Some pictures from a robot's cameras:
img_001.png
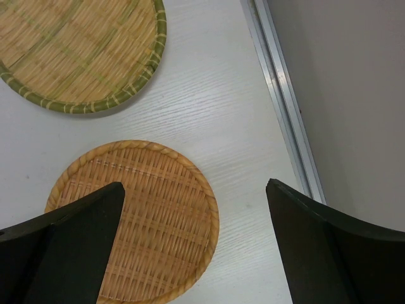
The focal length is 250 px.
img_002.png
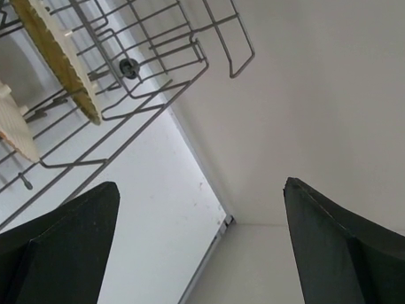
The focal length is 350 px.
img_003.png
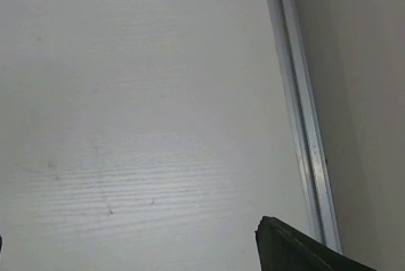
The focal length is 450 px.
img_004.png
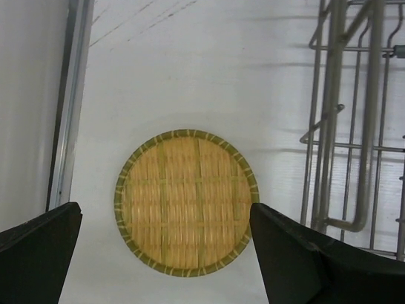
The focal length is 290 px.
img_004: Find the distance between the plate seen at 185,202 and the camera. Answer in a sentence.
It's roughly 363 mm from the lens.

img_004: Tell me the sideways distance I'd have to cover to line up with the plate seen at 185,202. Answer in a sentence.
It's 14 mm right.

